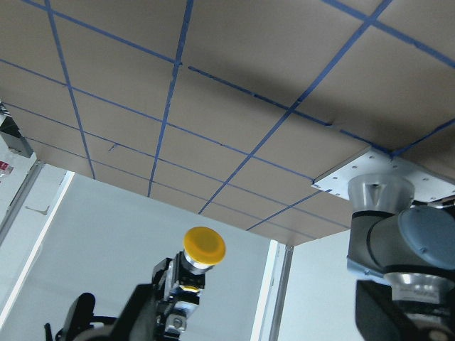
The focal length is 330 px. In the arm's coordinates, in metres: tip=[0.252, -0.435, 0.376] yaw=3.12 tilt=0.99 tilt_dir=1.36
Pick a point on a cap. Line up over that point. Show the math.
Cap: at (204, 244)
Spot straight below the gripper: above the image
Error right in the image ≈ -0.055 m
Error up in the image ≈ -0.153 m
Image right, in the arm's axes = (cos(yaw), sin(yaw)) = (cos(3.12), sin(3.12)) = (-1.000, 0.022)
Image up, in the arm's axes = (-sin(yaw), cos(yaw)) = (-0.022, -1.000)
Move = error right × image right + error up × image up = -0.055 × (-1.000, 0.022) + (-0.153) × (-0.022, -1.000) = (0.058, 0.152) m
Goal = tip + move = (0.252, -0.435) + (0.058, 0.152) = (0.310, -0.283) m
Distance to move = √(0.058² + 0.152²) = 0.163 m
Already lined up (within 0.02 m)? 0.163 ≥ 0.02, so no
